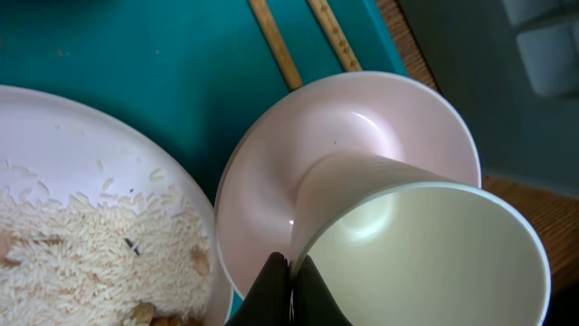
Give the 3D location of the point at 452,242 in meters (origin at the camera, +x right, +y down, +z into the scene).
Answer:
(0.062, 0.030, 0.111)

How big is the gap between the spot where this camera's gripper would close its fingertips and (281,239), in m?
0.051

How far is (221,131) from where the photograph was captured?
15.0 centimetres

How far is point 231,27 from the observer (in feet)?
0.454

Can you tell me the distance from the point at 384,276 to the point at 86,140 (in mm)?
146

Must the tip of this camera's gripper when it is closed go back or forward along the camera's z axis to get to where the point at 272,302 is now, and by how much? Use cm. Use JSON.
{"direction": "back", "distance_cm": 3.2}

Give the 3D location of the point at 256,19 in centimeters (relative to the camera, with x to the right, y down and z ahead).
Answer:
(-1.6, -6.9, 13.9)

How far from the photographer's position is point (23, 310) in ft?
0.475

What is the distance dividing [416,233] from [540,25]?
0.294ft

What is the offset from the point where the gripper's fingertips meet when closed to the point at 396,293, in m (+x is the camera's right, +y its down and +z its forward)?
(0.046, 0.021, 0.027)

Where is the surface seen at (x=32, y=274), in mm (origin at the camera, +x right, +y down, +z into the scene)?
(-126, 54, 143)

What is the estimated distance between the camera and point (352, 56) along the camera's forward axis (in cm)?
14.8

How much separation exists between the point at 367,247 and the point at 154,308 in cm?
12.1

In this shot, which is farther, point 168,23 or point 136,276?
point 136,276

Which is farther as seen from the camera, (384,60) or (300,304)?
(384,60)

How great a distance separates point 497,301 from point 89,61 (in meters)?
0.185

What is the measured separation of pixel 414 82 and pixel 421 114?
1.8 cm

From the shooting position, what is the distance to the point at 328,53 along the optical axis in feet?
0.489

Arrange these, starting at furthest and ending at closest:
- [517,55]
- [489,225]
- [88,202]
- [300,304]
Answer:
1. [88,202]
2. [517,55]
3. [489,225]
4. [300,304]

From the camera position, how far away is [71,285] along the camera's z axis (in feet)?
0.484

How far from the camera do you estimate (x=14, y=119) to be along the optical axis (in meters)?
0.119

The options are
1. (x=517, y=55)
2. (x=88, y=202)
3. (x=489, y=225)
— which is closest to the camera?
(x=489, y=225)

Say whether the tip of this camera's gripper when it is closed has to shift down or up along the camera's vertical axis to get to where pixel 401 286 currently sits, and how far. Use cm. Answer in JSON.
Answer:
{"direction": "down", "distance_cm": 1.8}

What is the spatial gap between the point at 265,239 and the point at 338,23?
4.36 inches

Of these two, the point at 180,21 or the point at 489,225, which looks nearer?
the point at 489,225

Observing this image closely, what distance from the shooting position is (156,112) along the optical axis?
142 mm

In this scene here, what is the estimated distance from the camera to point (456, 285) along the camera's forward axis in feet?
0.348
